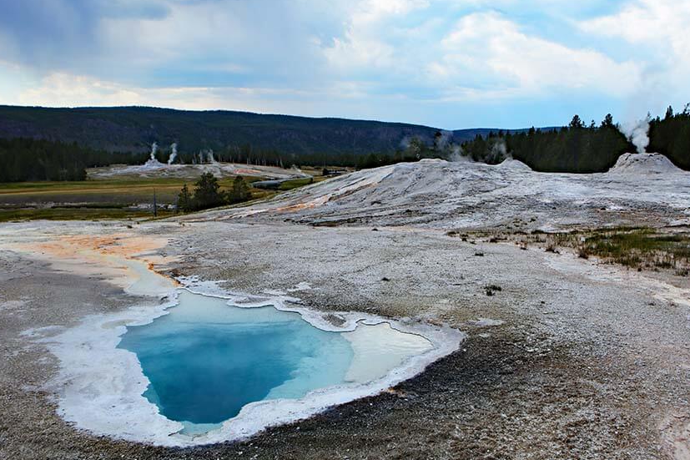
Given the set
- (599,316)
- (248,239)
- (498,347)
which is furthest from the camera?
(248,239)

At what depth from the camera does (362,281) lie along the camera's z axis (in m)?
15.8

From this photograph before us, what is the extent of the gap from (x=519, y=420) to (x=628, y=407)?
69.3 inches

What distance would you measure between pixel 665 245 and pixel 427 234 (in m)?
10.8

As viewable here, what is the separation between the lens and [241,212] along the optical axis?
40634 mm

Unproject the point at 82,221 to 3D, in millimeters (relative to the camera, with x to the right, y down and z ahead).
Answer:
(-20093, -642, 39202)

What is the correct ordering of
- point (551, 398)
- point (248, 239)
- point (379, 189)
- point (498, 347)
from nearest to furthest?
point (551, 398) → point (498, 347) → point (248, 239) → point (379, 189)

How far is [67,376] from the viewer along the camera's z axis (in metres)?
8.94

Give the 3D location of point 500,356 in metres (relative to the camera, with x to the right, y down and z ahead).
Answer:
(2.89, 2.36, 9.56)

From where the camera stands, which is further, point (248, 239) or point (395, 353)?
point (248, 239)

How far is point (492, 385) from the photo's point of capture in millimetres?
8363

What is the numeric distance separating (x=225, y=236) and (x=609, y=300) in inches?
748

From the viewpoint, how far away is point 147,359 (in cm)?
1022

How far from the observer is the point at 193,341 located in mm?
11393

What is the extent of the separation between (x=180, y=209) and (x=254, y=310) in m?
48.2

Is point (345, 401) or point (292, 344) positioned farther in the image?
point (292, 344)

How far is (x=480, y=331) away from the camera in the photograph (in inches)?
431

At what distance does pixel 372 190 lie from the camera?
4084 cm

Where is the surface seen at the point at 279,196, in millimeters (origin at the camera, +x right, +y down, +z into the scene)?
(-6015, -3089, 47331)

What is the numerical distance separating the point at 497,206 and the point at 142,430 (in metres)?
29.8

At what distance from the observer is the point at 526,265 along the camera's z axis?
17732 millimetres

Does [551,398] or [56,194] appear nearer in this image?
[551,398]

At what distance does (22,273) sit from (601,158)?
226ft
